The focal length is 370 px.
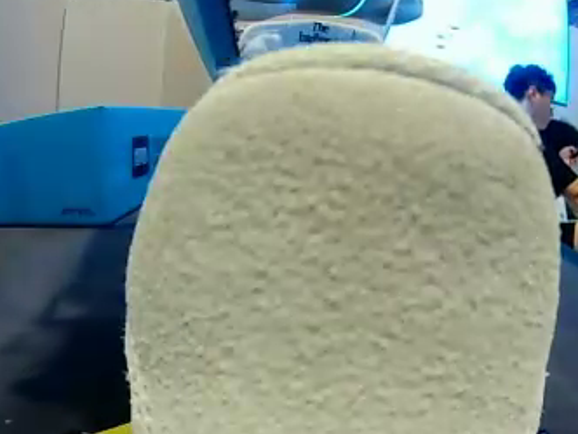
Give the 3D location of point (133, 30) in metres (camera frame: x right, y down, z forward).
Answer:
(-1.145, -1.414, 2.308)

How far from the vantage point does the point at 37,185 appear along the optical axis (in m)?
0.387

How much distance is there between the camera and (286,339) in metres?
0.044

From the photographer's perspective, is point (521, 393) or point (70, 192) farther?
point (70, 192)

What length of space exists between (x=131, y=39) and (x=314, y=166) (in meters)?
2.875

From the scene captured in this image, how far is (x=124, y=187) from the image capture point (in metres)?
0.441

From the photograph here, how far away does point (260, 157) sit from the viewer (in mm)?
46

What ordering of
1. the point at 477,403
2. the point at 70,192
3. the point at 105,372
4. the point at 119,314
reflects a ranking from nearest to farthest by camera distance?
the point at 477,403 < the point at 105,372 < the point at 119,314 < the point at 70,192

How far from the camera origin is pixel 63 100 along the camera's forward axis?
209.2cm

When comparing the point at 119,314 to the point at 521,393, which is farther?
the point at 119,314

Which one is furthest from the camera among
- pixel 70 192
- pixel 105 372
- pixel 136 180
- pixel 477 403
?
pixel 136 180

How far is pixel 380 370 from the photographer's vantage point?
1.65 inches

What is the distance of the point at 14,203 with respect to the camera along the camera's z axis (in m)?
0.394

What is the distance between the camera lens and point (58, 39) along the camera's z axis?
76.14 inches

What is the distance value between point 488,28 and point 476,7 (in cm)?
13.7

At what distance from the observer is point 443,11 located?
5.399 feet

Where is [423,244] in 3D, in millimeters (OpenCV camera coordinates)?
(16, 3, 43)

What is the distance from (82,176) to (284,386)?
42.4cm

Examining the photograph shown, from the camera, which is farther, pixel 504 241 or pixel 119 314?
pixel 119 314

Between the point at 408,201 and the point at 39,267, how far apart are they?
1.124 ft

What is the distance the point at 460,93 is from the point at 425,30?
211.2 cm

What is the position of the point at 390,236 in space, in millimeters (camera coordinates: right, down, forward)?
(12, 2, 43)

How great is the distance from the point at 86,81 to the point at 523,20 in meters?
2.636
